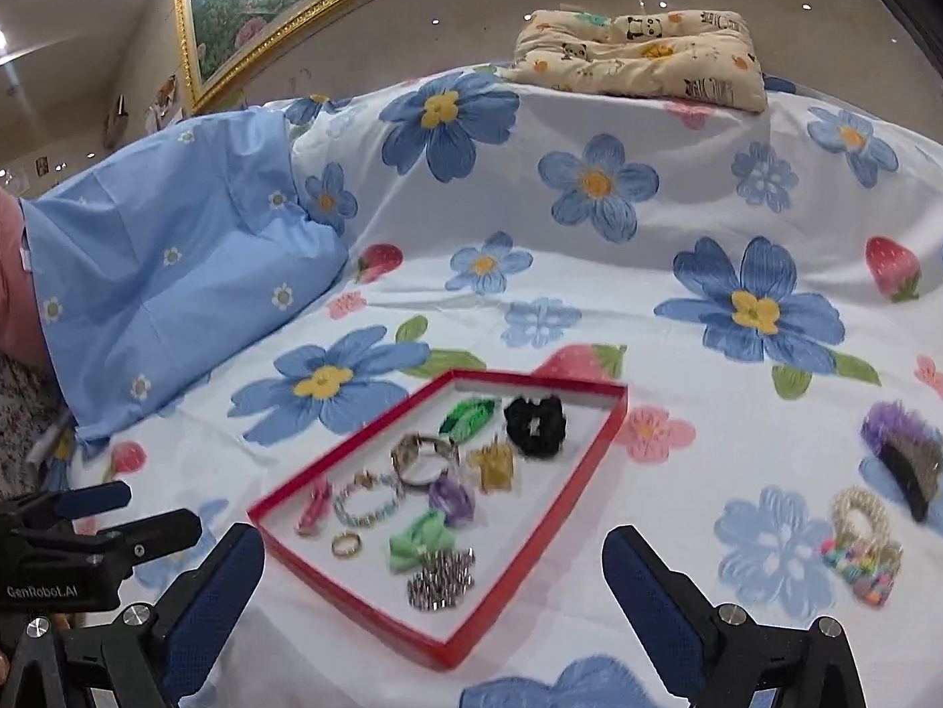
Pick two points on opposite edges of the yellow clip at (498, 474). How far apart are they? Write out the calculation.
Physical span ≈ 3.8 cm
Opposite edges: (487, 445), (505, 490)
Span in pixels = √((505 − 487)² + (490 − 445)²) = 48 px
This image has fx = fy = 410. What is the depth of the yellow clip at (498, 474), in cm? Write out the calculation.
Distance = focal length × physical span ÷ span in pixels = 410 × 3.8 ÷ 48 = 32.5 cm
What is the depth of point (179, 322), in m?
0.624
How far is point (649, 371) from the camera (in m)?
0.390
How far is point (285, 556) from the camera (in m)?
0.271
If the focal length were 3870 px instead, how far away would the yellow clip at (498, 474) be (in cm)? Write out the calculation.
Distance = focal length × physical span ÷ span in pixels = 3870 × 3.8 ÷ 48 = 306.4 cm
